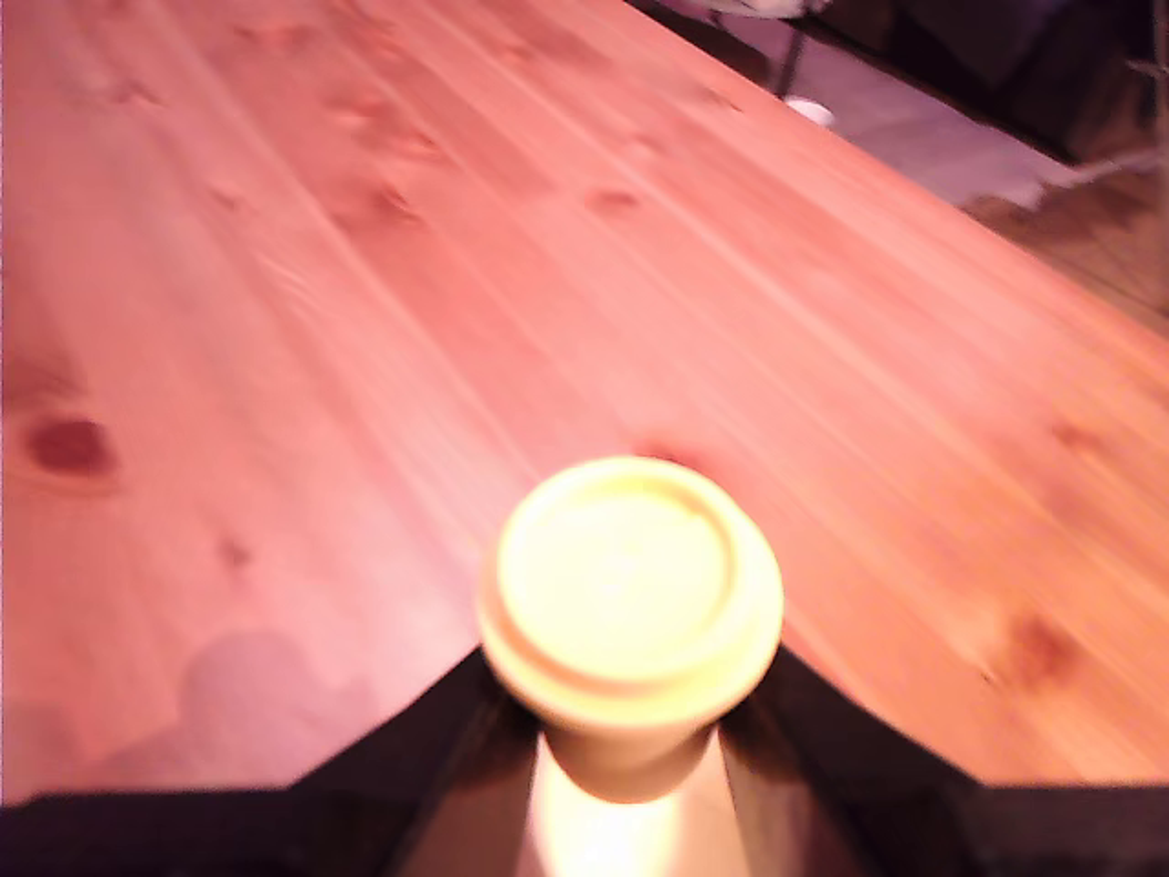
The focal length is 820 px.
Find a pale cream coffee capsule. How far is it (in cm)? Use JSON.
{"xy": [631, 598], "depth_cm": 9.2}
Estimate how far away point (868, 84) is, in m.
2.341
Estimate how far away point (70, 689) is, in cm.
26.3
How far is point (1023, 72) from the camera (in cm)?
215.1
